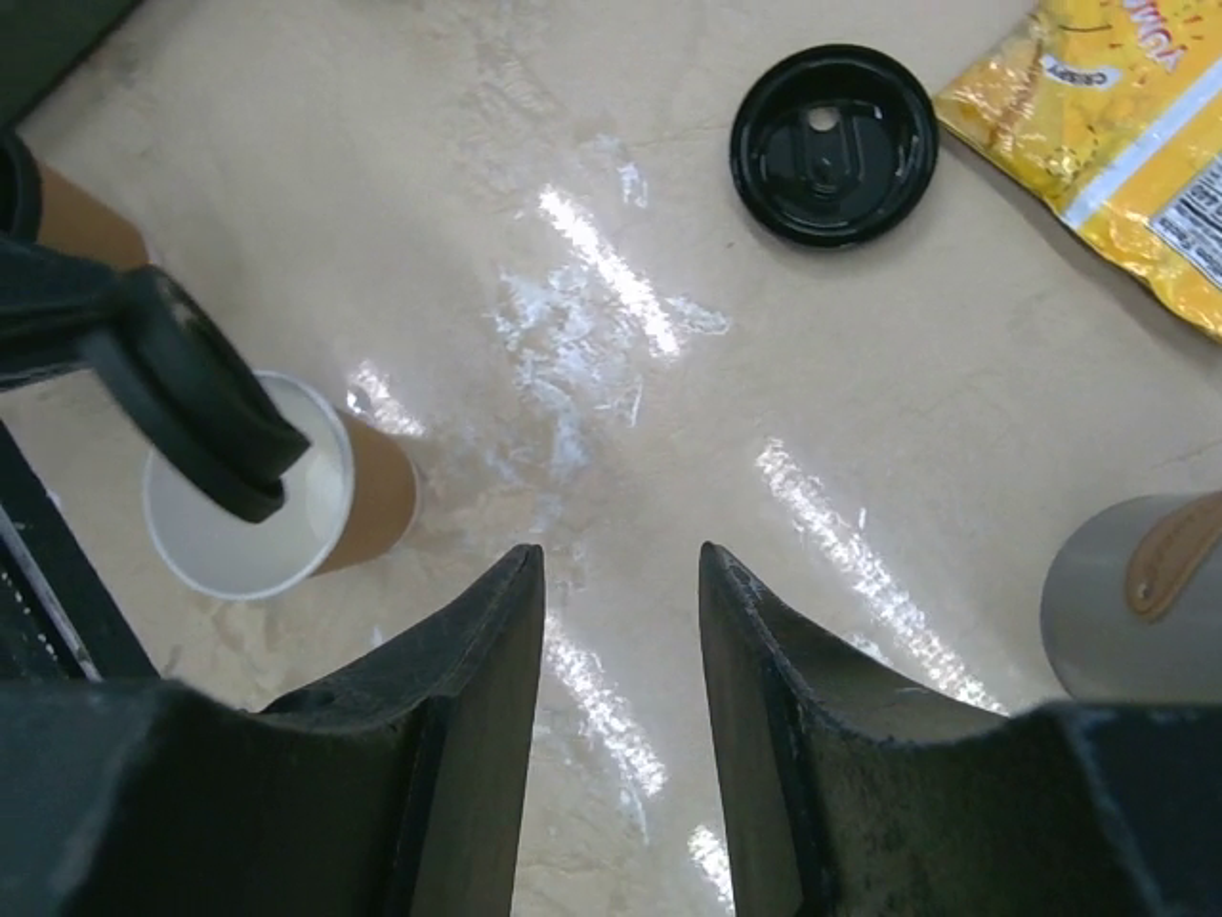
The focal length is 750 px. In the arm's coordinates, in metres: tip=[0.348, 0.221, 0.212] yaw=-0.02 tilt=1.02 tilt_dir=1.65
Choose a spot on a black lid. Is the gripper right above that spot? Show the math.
Black lid: pixel (833, 142)
Spot straight below the gripper: (691, 568)
Offset right in the image ≈ 0.068 m
Offset up in the image ≈ 0.193 m
Image right, in the arm's axes = (cos(yaw), sin(yaw)) = (cos(-0.02), sin(-0.02)) = (1.000, -0.020)
Image up, in the arm's axes = (-sin(yaw), cos(yaw)) = (0.020, 1.000)
Move = offset right · image right + offset up · image up = 0.068 · (1.000, -0.020) + 0.193 · (0.020, 1.000) = (0.072, 0.192) m
Goal = tip + move = (0.348, 0.221) + (0.072, 0.192) = (0.420, 0.413) m
Distance to move = √(0.072² + 0.192²) = 0.205 m
Lined up (within 0.02 m)? 0.205 ≥ 0.02, so no
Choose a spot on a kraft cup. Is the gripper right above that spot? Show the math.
Kraft cup: pixel (354, 488)
Spot straight below the gripper: (691, 568)
Offset right in the image ≈ -0.123 m
Offset up in the image ≈ 0.030 m
Image right, in the arm's axes = (cos(yaw), sin(yaw)) = (cos(-0.02), sin(-0.02)) = (1.000, -0.020)
Image up, in the arm's axes = (-sin(yaw), cos(yaw)) = (0.020, 1.000)
Move = offset right · image right + offset up · image up = -0.123 · (1.000, -0.020) + 0.030 · (0.020, 1.000) = (-0.122, 0.032) m
Goal = tip + move = (0.348, 0.221) + (-0.122, 0.032) = (0.226, 0.253) m
Distance to move = √((-0.122)² + 0.032²) = 0.126 m
Lined up (within 0.02 m)? 0.126 ≥ 0.02, so no
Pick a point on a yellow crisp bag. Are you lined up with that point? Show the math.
Yellow crisp bag: pixel (1096, 104)
Spot straight below the gripper: (691, 568)
Offset right in the image ≈ 0.173 m
Offset up in the image ≈ 0.193 m
Image right, in the arm's axes = (cos(yaw), sin(yaw)) = (cos(-0.02), sin(-0.02)) = (1.000, -0.020)
Image up, in the arm's axes = (-sin(yaw), cos(yaw)) = (0.020, 1.000)
Move = offset right · image right + offset up · image up = 0.173 · (1.000, -0.020) + 0.193 · (0.020, 1.000) = (0.177, 0.190) m
Goal = tip + move = (0.348, 0.221) + (0.177, 0.190) = (0.525, 0.411) m
Distance to move = √(0.177² + 0.190²) = 0.260 m
Lined up (within 0.02 m)? 0.260 ≥ 0.02, so no
